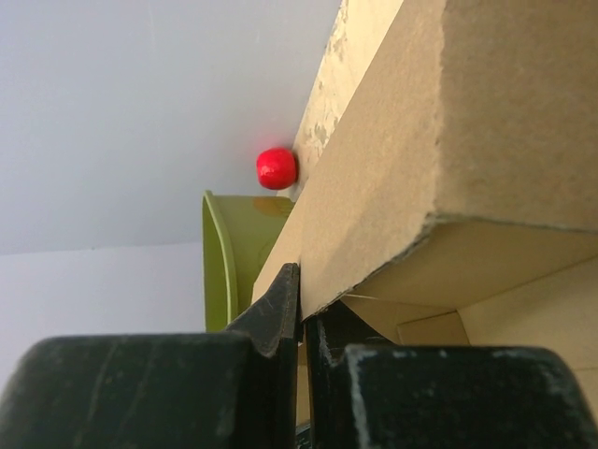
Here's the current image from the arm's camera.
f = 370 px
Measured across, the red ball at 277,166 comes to 0.069 meters.
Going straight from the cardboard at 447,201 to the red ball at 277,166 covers 0.598 meters.
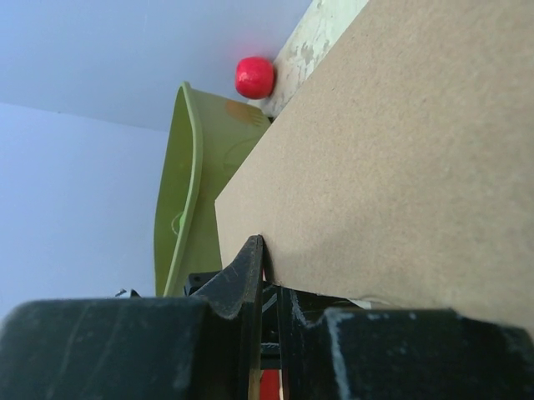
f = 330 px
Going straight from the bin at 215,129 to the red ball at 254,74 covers 0.190 meters.
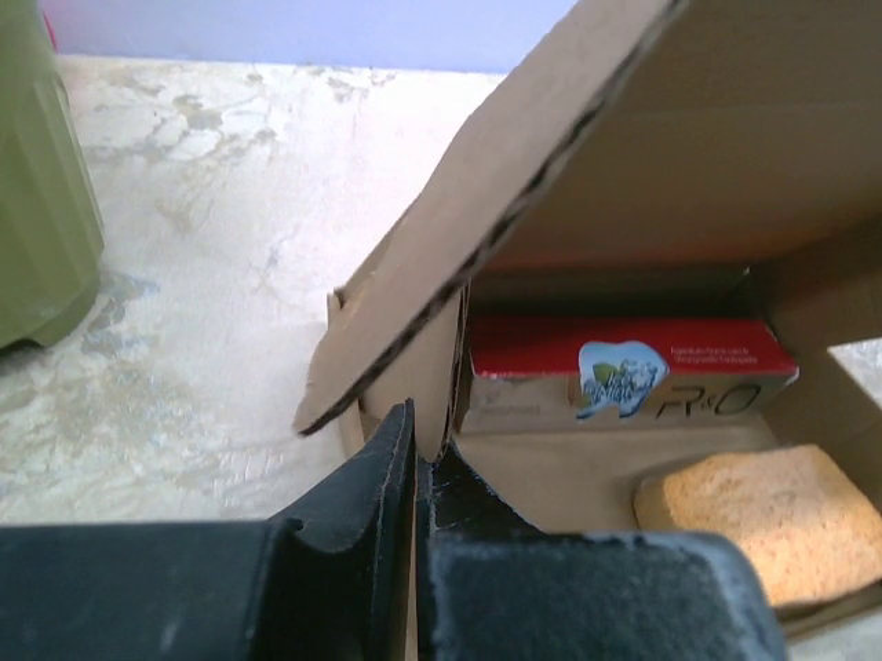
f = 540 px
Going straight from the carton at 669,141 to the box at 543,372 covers 0.131 meters.
